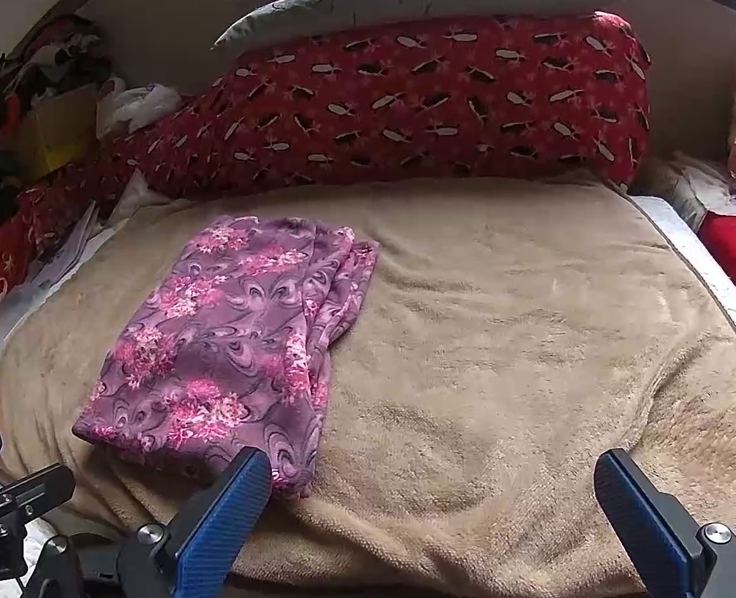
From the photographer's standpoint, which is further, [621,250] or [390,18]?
[390,18]

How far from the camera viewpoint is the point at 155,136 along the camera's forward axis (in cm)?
73.6

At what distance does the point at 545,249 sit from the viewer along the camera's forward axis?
39.1 cm

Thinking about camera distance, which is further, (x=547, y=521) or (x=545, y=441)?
(x=545, y=441)

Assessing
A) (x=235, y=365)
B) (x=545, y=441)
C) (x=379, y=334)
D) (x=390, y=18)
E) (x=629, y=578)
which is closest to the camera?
(x=629, y=578)

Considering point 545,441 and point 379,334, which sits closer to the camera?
point 545,441

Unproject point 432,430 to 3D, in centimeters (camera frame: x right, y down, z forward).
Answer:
(4.2, 8.7, 24.9)

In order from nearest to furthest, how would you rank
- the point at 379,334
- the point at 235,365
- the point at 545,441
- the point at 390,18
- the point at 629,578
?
the point at 629,578, the point at 545,441, the point at 235,365, the point at 379,334, the point at 390,18

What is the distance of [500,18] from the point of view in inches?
19.08

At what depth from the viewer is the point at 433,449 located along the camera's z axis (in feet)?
0.78

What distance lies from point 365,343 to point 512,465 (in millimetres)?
158

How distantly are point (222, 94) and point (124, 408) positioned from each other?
0.62m

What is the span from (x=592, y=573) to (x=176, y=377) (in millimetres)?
317

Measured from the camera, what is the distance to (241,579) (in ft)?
0.69

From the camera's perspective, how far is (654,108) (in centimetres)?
64.4

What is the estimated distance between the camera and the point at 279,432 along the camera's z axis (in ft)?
0.80

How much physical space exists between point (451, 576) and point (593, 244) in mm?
368

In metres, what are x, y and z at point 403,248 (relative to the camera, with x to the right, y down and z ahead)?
(0.039, -0.056, 0.431)

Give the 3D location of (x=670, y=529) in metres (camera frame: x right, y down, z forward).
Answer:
(0.063, 0.049, 0.054)

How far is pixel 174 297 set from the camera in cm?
35.8

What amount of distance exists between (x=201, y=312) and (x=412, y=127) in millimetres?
473

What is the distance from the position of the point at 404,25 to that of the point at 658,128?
62.2cm

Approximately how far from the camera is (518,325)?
310mm
